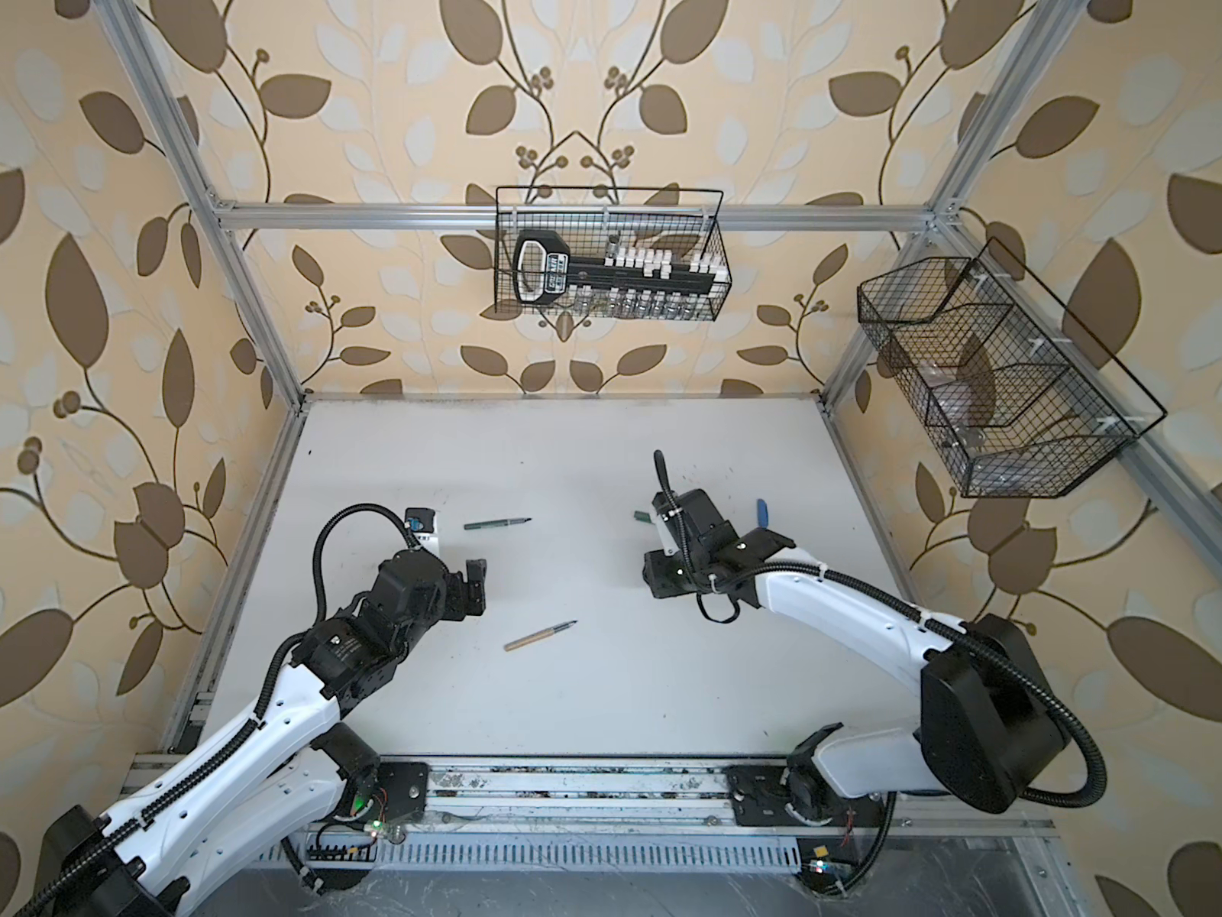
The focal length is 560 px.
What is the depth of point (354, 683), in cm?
53.2
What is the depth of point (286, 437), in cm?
122.3
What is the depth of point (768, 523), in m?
1.018
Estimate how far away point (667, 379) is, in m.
1.222
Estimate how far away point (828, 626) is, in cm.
52.9
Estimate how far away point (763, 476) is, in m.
1.087
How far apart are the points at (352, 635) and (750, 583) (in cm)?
42.1
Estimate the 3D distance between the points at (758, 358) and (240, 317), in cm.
103.8
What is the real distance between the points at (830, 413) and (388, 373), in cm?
97.9
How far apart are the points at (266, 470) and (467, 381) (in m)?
0.457
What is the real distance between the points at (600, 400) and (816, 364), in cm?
45.9
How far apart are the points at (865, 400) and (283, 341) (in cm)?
119.9
